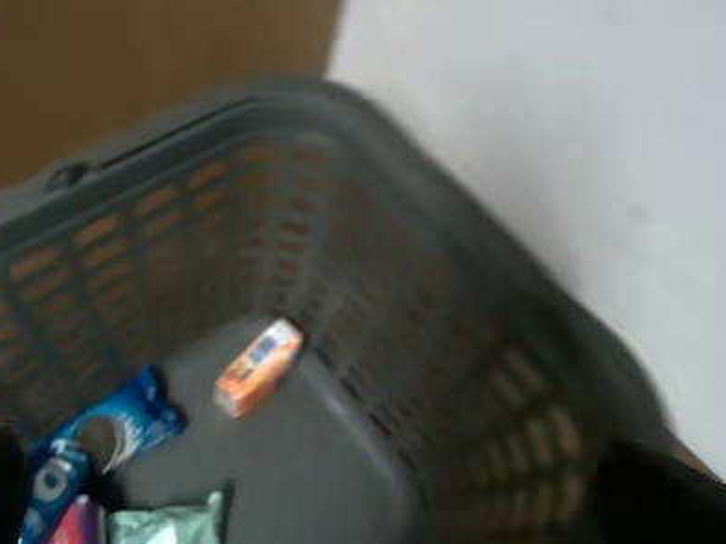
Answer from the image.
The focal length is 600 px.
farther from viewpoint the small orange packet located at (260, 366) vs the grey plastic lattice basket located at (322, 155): The small orange packet
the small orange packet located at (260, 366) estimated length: 90mm
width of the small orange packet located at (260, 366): 42mm
